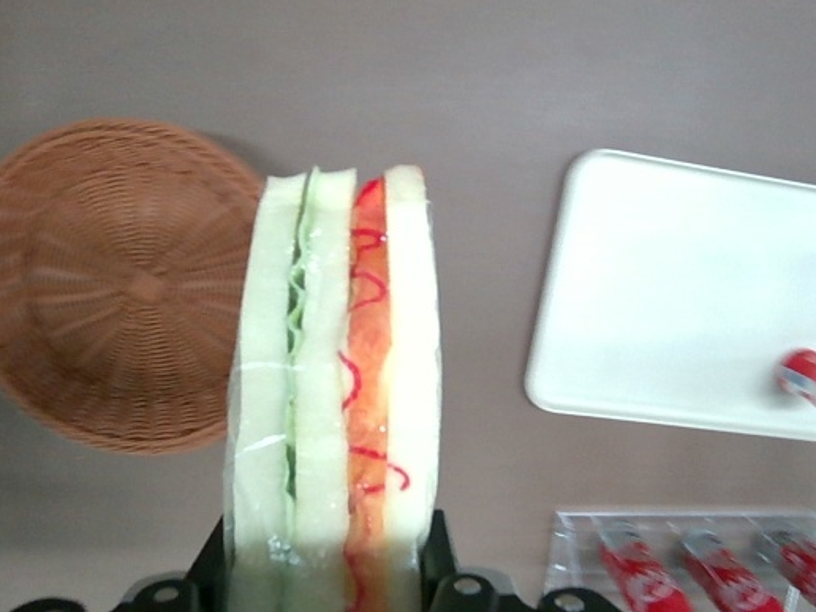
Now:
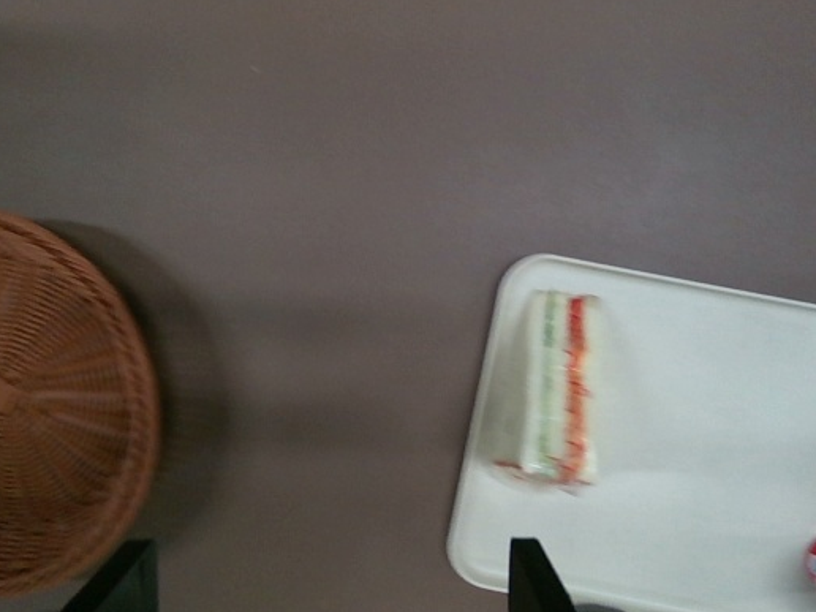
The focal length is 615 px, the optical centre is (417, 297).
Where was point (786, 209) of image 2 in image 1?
[777, 110]
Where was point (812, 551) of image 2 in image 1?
[780, 363]
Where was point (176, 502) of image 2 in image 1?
hidden
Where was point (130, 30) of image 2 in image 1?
out of view
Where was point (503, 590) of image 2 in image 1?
[565, 413]
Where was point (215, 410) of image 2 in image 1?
hidden
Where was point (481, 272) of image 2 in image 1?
[551, 166]
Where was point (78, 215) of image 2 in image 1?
[203, 126]
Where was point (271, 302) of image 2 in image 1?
hidden
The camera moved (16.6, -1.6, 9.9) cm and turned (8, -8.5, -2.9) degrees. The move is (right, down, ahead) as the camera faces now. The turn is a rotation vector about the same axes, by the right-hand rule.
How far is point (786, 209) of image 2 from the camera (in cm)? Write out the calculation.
Same point in image 1: (777, 110)
Lens distortion: small
With the camera's turn undone = (777, 110) rotated by (-8, 8.5, 2.9) degrees = (906, 208)
Parallax in x = 906 - 786 = 120 px
Pixels from centre = 906 - 417 = 489 px
Depth = (focal length × move right - pixels from centre × move ahead) / parallax = (615 × 16.6 - 489 × 9.9) / 120 = (10209 - 4841.1) / 120 = 5367.9 / 120 = 44.7 cm
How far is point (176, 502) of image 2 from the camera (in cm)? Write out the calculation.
Same point in image 1: hidden, so can't triangulate
Depth ≈ 49.4 cm
